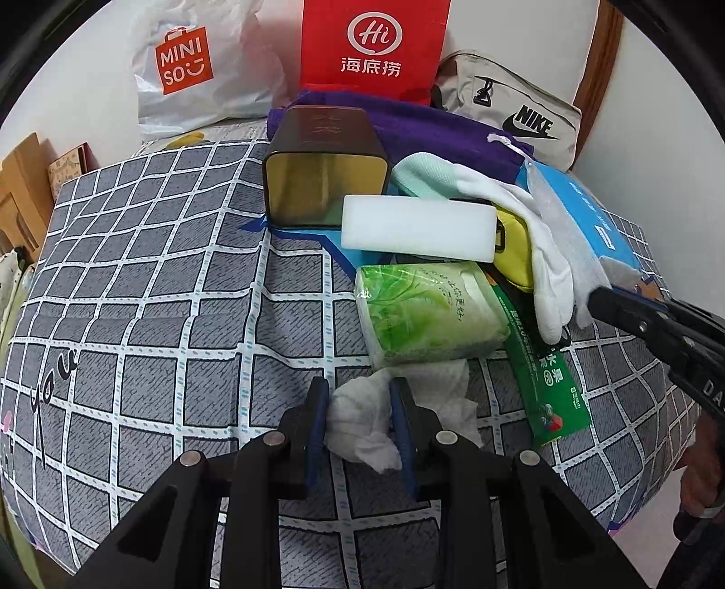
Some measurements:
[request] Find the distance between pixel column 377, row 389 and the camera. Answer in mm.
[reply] ~114mm.
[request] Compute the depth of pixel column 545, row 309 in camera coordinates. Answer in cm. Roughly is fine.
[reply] ~13cm.
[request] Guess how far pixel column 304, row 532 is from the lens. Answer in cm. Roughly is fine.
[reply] ~9cm.
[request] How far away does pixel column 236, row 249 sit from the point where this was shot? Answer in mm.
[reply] ~169mm.
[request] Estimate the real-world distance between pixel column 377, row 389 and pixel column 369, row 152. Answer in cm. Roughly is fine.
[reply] ~13cm.
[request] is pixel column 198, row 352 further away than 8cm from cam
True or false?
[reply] True.
